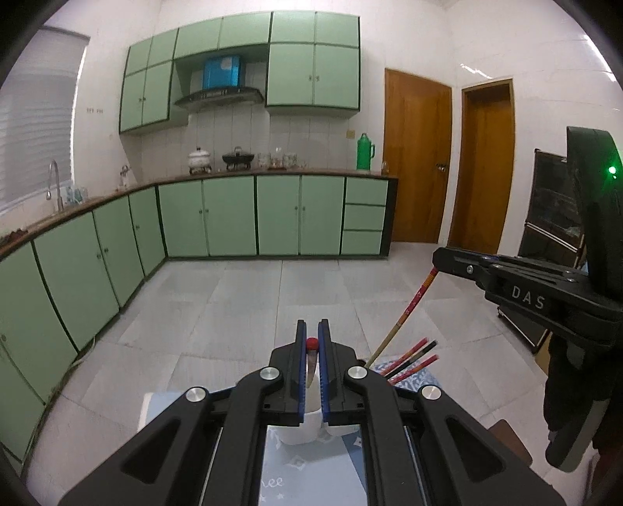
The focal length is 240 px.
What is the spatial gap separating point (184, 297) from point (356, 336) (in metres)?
1.191

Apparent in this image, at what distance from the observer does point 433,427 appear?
0.160ft

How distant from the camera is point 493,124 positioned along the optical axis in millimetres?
1587

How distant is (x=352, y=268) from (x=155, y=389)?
169.0 centimetres

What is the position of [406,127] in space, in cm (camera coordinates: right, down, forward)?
(102.9, -147.4, 212.2)

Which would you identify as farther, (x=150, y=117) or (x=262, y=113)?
(x=262, y=113)

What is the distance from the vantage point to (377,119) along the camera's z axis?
2.087 meters

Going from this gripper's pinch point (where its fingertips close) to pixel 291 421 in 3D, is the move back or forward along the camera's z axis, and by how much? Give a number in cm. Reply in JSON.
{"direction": "back", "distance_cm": 6.5}

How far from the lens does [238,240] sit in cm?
200.7

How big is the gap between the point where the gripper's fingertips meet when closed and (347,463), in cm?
30.2

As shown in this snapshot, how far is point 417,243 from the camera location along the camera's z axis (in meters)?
2.660

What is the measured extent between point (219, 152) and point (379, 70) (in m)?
1.914

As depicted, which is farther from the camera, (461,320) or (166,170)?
(166,170)

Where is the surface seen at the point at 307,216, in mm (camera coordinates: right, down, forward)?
(-30, -396, 1956)

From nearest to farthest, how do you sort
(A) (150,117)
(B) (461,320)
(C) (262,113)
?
(B) (461,320) → (A) (150,117) → (C) (262,113)

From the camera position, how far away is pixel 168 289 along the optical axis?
62.61 inches

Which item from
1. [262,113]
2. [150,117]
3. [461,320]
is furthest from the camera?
[262,113]

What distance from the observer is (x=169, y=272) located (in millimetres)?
1827

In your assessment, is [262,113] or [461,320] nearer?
[461,320]

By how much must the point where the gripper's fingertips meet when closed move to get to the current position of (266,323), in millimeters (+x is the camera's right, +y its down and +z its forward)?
(-258, 312, 1207)

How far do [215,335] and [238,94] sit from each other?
185.3 cm

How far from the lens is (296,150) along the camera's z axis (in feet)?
7.192

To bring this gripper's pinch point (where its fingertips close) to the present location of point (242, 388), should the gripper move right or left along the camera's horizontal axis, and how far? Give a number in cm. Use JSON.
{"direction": "left", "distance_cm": 2.3}

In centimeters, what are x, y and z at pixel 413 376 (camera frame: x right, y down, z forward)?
(20.7, 23.0, 41.4)

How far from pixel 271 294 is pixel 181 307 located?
2.069 feet

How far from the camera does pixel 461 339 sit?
1179 mm

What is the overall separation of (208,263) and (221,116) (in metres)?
1.503
